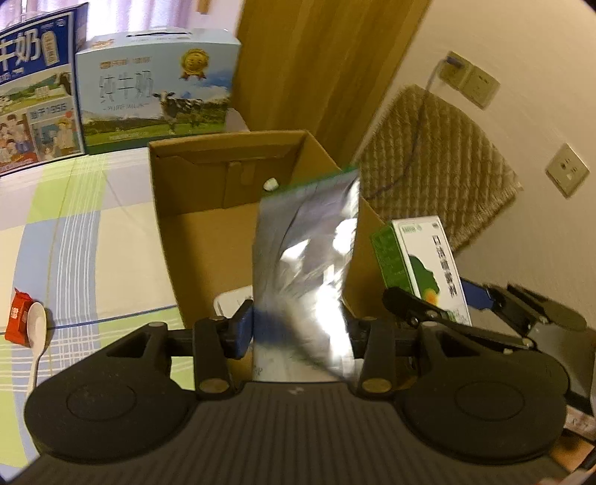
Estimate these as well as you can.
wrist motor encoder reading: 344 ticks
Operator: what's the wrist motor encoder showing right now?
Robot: 344 ticks
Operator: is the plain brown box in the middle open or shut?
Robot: it's open at the top.
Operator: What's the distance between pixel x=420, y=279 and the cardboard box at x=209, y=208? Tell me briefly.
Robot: Approximately 30.9 centimetres.
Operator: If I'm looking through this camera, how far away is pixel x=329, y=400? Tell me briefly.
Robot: 5.7 centimetres from the camera.
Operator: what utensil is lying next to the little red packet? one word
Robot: spoon
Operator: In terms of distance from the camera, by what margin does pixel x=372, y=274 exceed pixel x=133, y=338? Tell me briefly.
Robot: 23.2 centimetres behind.
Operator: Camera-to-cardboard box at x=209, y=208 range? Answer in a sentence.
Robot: It's 38.9 centimetres away.
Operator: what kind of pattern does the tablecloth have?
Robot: it has a plaid check pattern in pale green, blue and white.
